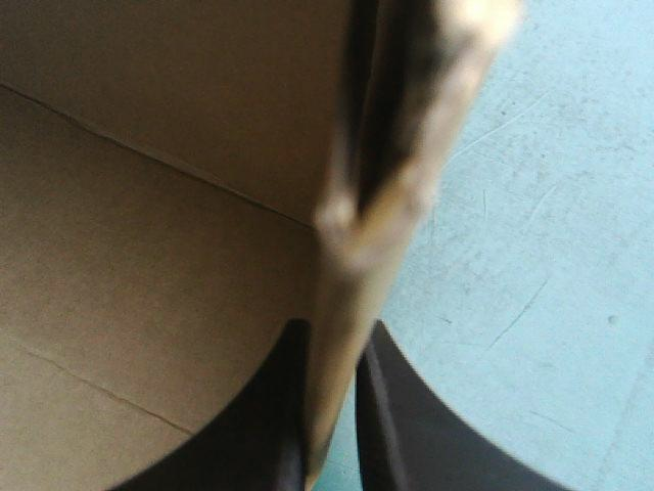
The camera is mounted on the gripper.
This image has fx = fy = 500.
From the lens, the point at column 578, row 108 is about 10.9 inches away.
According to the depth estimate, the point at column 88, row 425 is 6.9 inches from the camera.
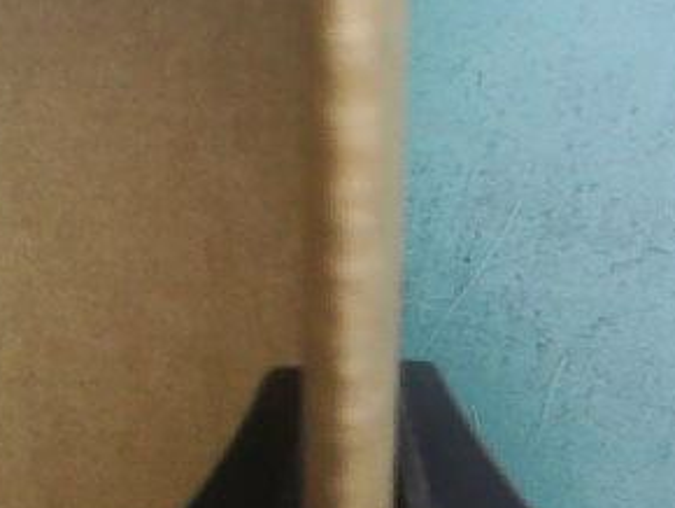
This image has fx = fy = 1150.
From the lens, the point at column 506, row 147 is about 16.8 inches away.
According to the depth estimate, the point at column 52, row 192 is 7.4 inches from the camera.
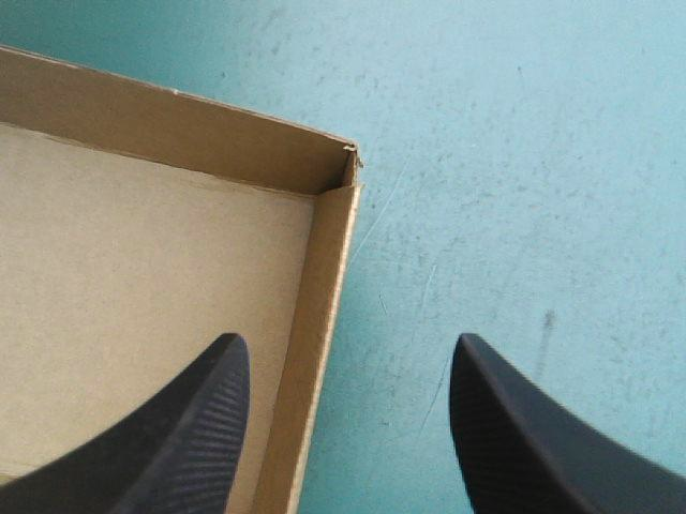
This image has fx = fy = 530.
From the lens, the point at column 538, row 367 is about 11.9 inches away.
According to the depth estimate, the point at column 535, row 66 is 12.3 inches from the camera.
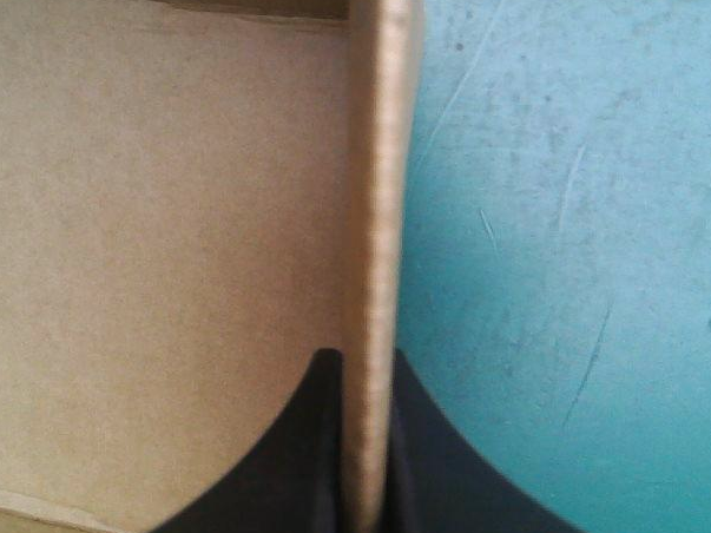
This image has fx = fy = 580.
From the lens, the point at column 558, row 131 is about 7.1 inches away.
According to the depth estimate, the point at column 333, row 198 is 7.2 inches from the camera.
